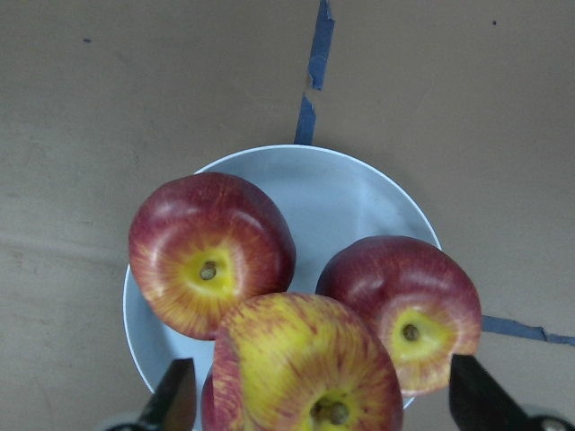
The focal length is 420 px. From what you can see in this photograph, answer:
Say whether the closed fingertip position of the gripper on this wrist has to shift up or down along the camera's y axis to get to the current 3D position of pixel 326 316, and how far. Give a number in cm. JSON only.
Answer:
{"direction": "up", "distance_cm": 2.6}

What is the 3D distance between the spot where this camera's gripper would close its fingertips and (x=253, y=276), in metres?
0.046

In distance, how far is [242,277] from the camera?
17.8cm

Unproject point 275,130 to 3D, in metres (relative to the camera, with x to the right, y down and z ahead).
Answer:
(-0.008, -0.049, 0.238)

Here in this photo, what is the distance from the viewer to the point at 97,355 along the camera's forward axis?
0.832 feet

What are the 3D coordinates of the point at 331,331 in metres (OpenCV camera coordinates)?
(0.013, 0.036, 0.131)

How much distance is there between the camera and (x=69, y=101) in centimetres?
23.2

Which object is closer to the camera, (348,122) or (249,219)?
(249,219)

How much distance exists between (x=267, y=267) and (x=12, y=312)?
0.571 ft

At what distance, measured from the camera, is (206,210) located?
17.4cm

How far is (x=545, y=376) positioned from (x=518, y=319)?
45 mm

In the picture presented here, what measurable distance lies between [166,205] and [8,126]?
128 mm

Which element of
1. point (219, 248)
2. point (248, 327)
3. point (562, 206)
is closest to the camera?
point (248, 327)

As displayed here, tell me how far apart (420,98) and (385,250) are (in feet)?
0.326

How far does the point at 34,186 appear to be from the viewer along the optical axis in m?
0.238

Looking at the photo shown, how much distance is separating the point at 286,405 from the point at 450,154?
0.590 feet

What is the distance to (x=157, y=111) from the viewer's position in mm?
235

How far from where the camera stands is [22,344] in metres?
0.251

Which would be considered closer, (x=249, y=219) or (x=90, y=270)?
(x=249, y=219)

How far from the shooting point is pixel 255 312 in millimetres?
138

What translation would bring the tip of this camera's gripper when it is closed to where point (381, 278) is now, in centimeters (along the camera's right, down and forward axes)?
(2.9, -3.0, 2.5)

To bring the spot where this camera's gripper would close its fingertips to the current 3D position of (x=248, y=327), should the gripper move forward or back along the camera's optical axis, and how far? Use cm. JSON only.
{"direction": "back", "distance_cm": 2.6}

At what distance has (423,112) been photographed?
240mm

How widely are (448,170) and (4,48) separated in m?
0.259

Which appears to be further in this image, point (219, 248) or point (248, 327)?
point (219, 248)

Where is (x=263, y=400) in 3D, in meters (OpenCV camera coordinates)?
(-0.007, 0.054, 0.122)

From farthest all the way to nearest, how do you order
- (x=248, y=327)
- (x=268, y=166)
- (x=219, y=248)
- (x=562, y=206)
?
(x=562, y=206) → (x=268, y=166) → (x=219, y=248) → (x=248, y=327)
